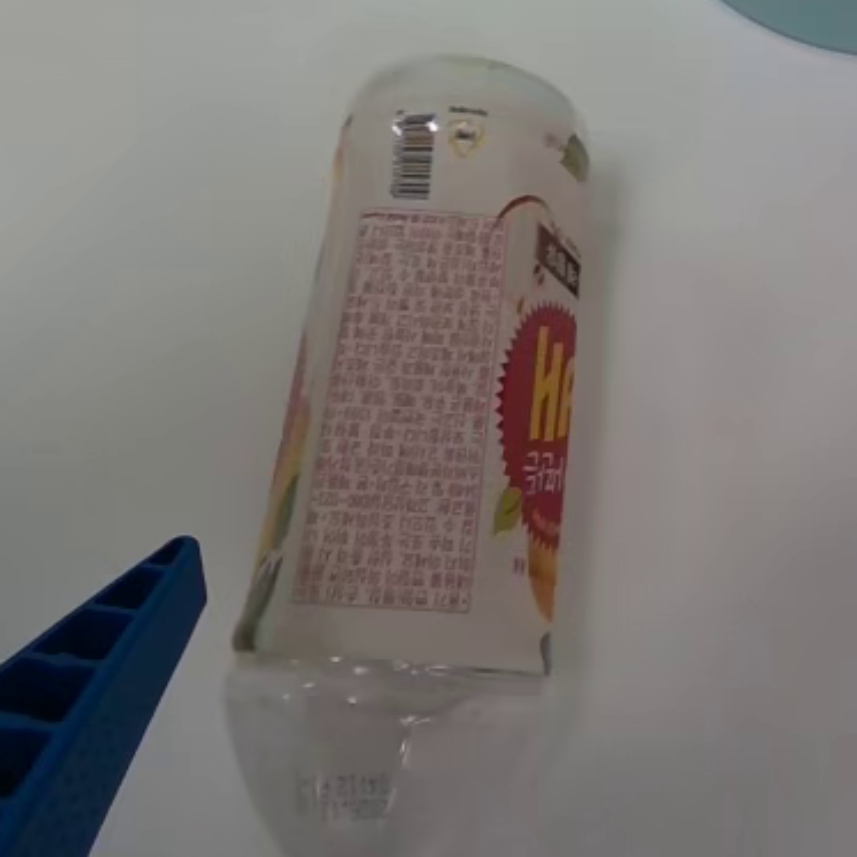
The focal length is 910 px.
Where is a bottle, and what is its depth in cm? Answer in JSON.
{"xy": [391, 642], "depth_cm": 16.8}
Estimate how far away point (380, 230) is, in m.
0.205
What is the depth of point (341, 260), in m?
0.208
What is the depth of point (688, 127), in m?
0.294
